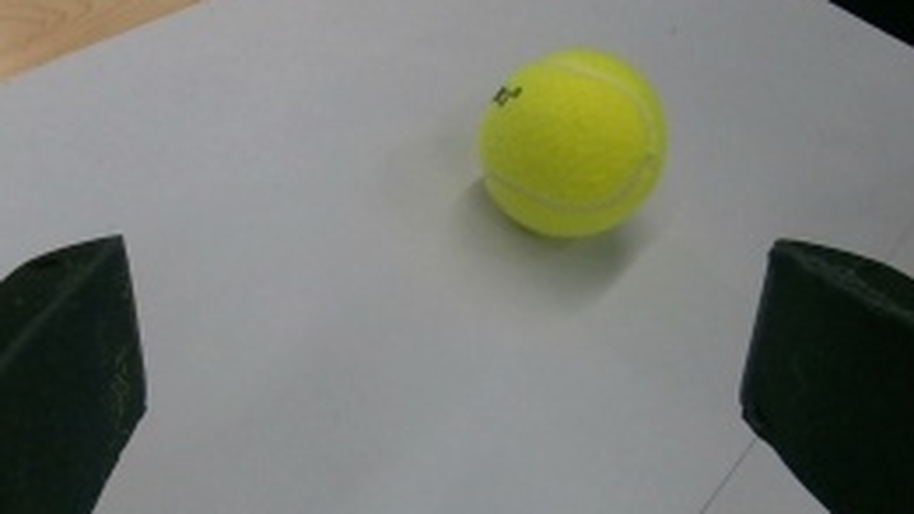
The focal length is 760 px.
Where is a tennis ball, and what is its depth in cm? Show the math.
Location: (572, 138)
Edge pixels: (574, 50), (574, 236)
Size in the image = 236 - 50 = 186 px
True size ≈ 6.3 cm
Depth = focal length * true size / size in the image = 760 * 6.3 / 186 = 25.7 cm
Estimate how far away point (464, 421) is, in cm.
24.4
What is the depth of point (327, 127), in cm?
31.4
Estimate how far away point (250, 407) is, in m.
0.235
